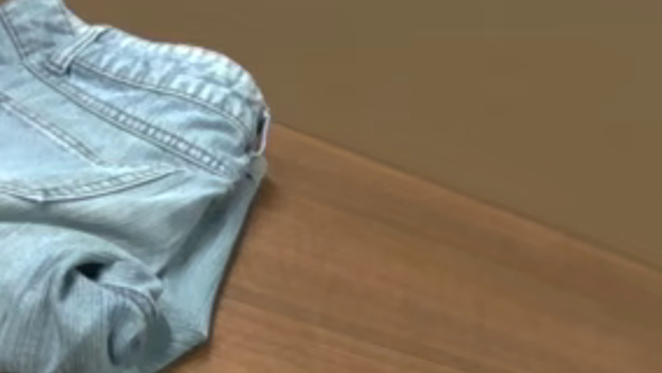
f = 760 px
[INFO] the surface at (621, 183) depth: 59.2 centimetres.
[INFO] the surface at (287, 215) distance from viewpoint: 50.3 centimetres.
[INFO] nearest to cam (the surface at (201, 92)|the surface at (621, 33)): The surface at (201, 92).
